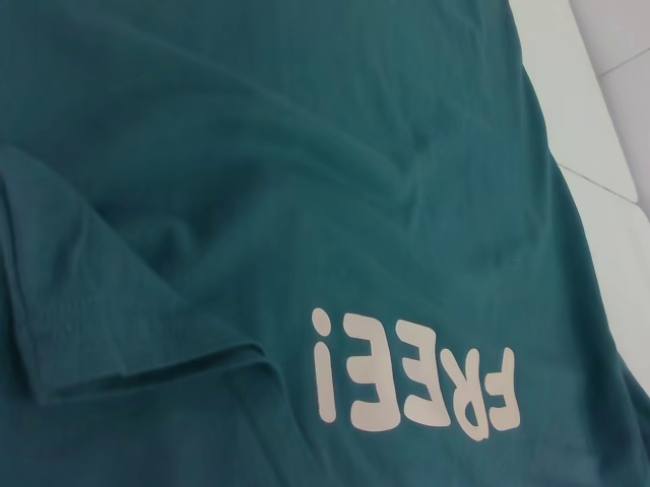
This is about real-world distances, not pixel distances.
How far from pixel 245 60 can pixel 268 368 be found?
0.502ft

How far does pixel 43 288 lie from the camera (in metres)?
0.176

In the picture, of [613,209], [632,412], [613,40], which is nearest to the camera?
[632,412]

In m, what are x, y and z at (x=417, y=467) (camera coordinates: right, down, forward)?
(0.046, 0.102, 0.289)

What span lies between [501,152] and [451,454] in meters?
0.263

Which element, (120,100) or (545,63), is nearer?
(120,100)

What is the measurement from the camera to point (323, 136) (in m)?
0.312

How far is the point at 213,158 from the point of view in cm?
25.9

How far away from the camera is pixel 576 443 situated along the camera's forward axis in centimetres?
40.3

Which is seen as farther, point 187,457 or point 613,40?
point 613,40

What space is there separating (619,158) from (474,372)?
1.693 ft

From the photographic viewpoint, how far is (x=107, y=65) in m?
0.241

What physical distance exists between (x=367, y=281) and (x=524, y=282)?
6.75 inches

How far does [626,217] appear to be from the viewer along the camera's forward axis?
0.684 m

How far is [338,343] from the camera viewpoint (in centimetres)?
28.2

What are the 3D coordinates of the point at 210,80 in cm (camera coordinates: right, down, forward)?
(-4.7, -7.3, 27.2)

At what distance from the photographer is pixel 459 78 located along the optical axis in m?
0.485

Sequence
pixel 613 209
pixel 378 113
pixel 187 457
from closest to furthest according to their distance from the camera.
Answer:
pixel 187 457 < pixel 378 113 < pixel 613 209

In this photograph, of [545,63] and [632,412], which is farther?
[545,63]

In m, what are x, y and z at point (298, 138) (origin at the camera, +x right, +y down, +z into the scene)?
(-0.010, -0.053, 0.301)

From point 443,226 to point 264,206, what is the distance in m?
0.150

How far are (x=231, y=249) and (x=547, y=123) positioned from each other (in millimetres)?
458

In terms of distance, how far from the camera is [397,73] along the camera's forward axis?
0.416 m
